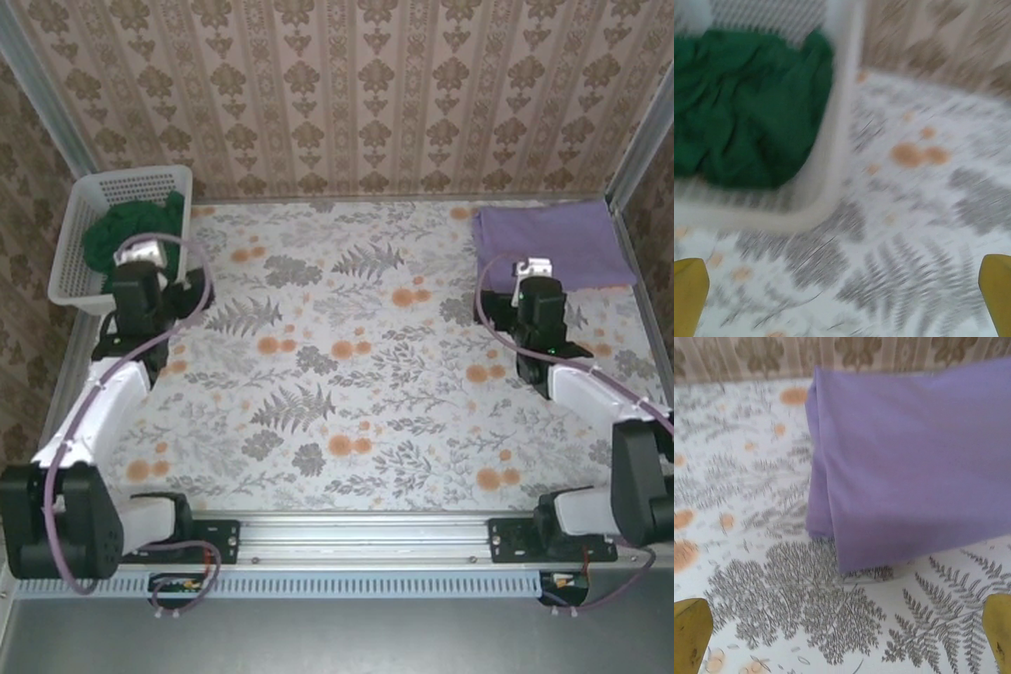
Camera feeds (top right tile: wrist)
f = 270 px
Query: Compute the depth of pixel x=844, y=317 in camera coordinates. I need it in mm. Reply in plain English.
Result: The camera is 243 mm from pixel x=844, y=317.
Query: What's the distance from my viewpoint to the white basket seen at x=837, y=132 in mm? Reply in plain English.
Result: Around 216 mm.
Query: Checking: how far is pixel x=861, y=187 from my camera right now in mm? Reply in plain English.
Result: Depth: 320 mm.
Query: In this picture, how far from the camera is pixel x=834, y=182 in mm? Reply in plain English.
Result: About 191 mm.
